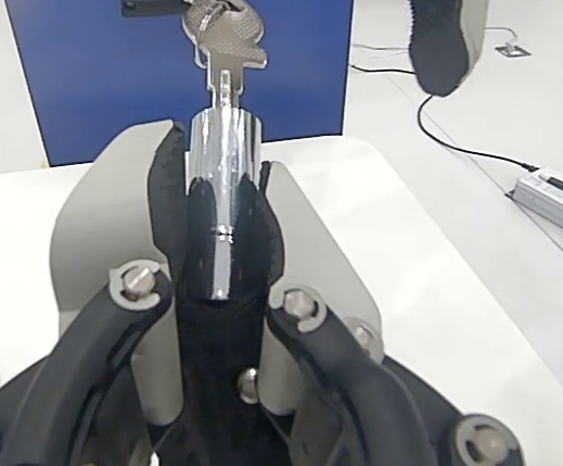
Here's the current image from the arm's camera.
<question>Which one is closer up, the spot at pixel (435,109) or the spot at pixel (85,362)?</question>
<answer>The spot at pixel (85,362)</answer>
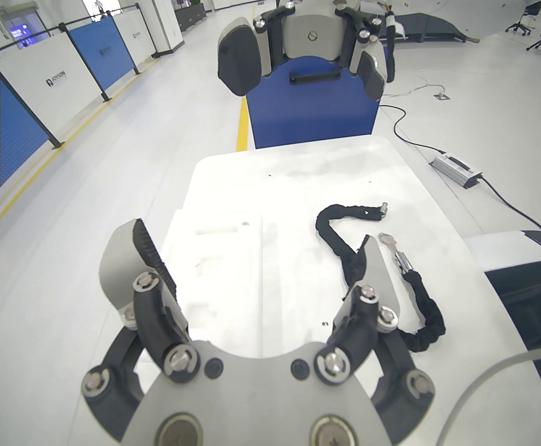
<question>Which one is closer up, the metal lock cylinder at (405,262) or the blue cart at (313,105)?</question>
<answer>The metal lock cylinder</answer>
